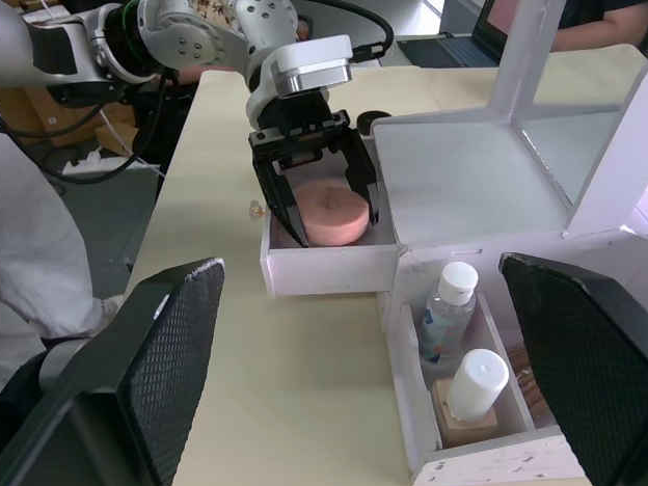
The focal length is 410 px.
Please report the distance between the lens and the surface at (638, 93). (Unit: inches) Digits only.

7.8

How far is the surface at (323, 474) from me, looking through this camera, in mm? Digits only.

284

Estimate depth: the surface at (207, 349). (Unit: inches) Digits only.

3.5

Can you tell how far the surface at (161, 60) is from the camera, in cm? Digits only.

33.0

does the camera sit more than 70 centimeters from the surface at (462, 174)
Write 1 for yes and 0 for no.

0

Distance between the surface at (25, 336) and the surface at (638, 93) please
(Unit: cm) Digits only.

100.5

